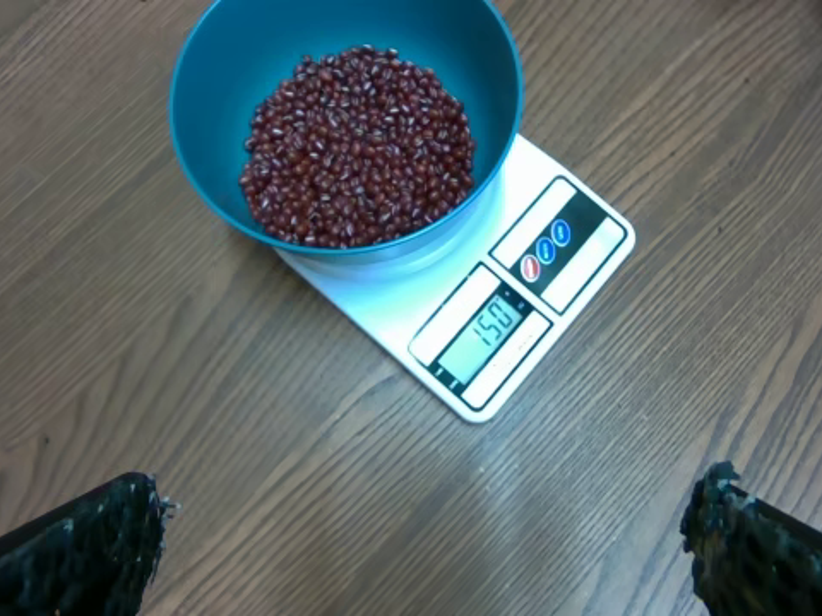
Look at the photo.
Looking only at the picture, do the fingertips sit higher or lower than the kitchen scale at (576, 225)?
lower
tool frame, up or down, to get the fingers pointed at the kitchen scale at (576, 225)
down
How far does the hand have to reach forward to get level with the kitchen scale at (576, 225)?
about 24.5 centimeters
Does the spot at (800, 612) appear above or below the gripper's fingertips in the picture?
below
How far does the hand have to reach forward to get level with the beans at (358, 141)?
about 24.7 centimeters
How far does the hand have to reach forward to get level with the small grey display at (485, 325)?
about 20.8 centimeters
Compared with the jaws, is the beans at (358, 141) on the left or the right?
left
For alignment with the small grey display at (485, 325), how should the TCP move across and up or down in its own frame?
right: 3.1 centimeters and down: 7.4 centimeters
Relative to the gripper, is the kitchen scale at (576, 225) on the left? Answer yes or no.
no
